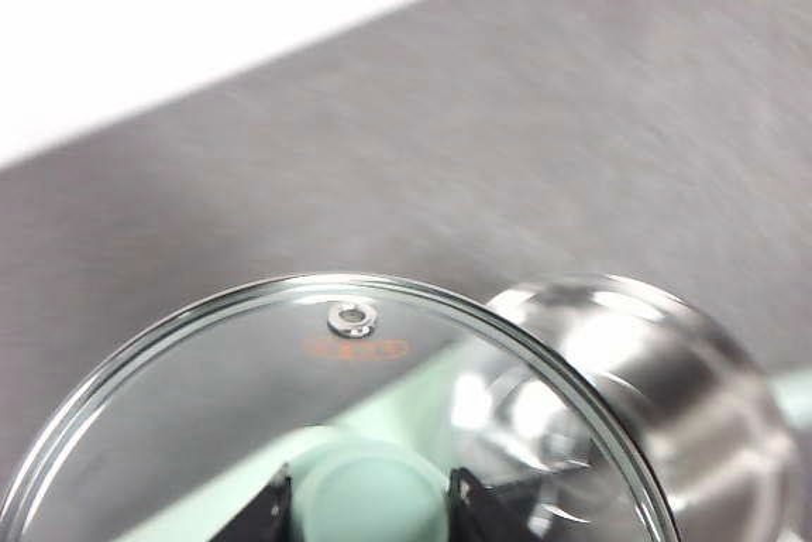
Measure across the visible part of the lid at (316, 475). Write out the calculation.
Physical size ≈ 15.2 cm
Edges: (17, 475), (650, 475)
Apparent size = 650 − 17 = 633 px
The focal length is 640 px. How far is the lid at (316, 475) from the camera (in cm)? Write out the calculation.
Distance from the camera = focal length × physical size ÷ apparent size = 640 × 15.2 ÷ 633 = 15.4 cm
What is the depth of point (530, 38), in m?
0.595
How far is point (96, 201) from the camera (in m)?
0.476
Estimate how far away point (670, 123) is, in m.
0.565
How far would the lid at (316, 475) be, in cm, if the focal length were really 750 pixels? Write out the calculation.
Distance from the camera = focal length × physical size ÷ apparent size = 750 × 15.2 ÷ 633 = 18.0 cm
